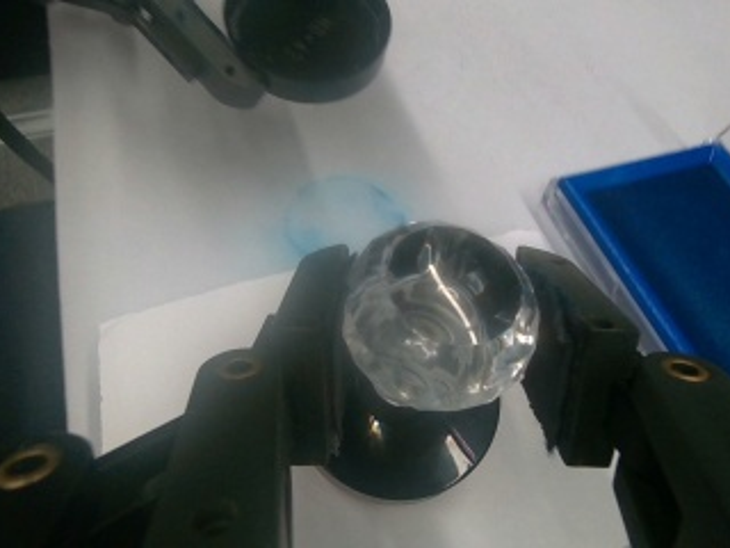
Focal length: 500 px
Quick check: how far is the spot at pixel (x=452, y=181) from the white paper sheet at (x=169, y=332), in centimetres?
12.8 centimetres
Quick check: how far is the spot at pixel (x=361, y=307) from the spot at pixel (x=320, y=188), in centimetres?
13.4 centimetres
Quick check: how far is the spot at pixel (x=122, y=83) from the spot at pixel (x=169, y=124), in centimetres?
3.8 centimetres
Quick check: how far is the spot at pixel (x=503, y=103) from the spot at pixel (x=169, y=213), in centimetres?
16.3 centimetres
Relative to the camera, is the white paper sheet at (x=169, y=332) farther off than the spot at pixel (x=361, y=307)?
Yes
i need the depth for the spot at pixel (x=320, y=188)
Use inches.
8.3 inches
